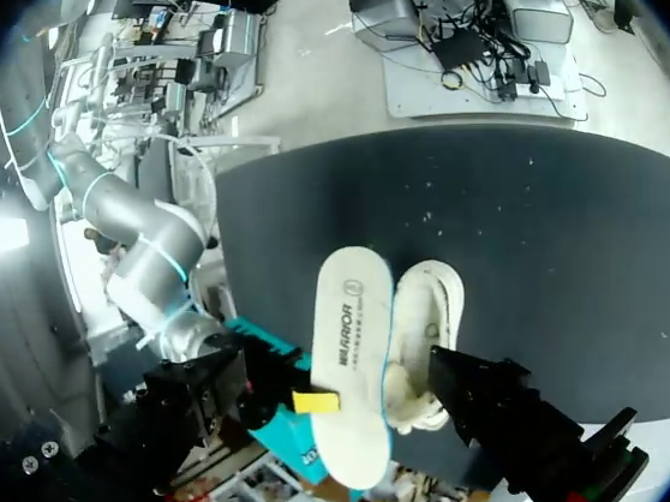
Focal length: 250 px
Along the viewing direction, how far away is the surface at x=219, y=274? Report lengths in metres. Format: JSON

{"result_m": 1.354}

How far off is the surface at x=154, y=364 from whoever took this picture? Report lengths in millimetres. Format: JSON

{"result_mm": 1293}

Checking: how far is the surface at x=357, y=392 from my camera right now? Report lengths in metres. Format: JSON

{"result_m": 0.182}

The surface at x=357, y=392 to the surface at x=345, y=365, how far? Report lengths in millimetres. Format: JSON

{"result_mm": 25}

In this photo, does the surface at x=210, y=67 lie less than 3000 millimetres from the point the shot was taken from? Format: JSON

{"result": true}

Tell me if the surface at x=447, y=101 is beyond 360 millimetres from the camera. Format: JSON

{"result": true}

